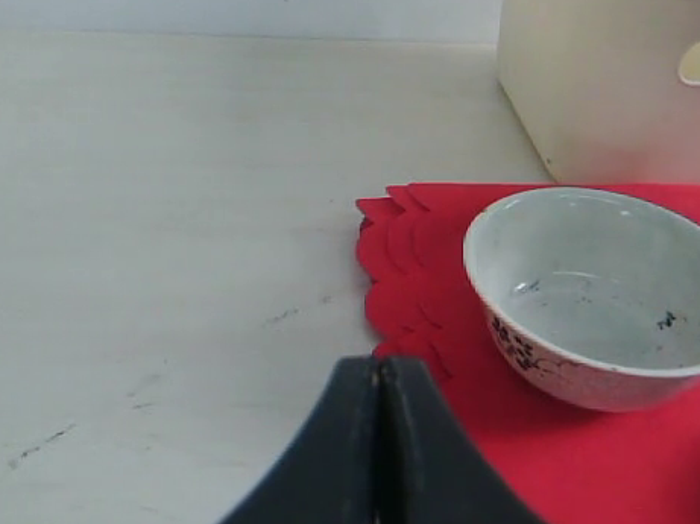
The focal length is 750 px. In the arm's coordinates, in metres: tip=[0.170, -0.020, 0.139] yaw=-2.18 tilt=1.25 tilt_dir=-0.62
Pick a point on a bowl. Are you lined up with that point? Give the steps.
Bowl: pixel (609, 293)
Where the gripper would land if it went straight down: below the image
Offset right in the image: about 0.121 m
Offset up in the image: about 0.192 m
Image right, in the arm's axes = (cos(yaw), sin(yaw)) = (cos(-2.18), sin(-2.18)) = (-0.572, -0.820)
Image up, in the arm's axes = (-sin(yaw), cos(yaw)) = (0.820, -0.572)
Move = offset right * image right + offset up * image up = 0.121 * (-0.572, -0.820) + 0.192 * (0.820, -0.572) = (0.088, -0.209) m
Target = tip + move = (0.170, -0.020) + (0.088, -0.209) = (0.258, -0.229) m
Length of the move = sqrt(0.088^2 + (-0.209)^2) = 0.227 m
Lined up (within 0.02 m)? 0.227 >= 0.02, so no
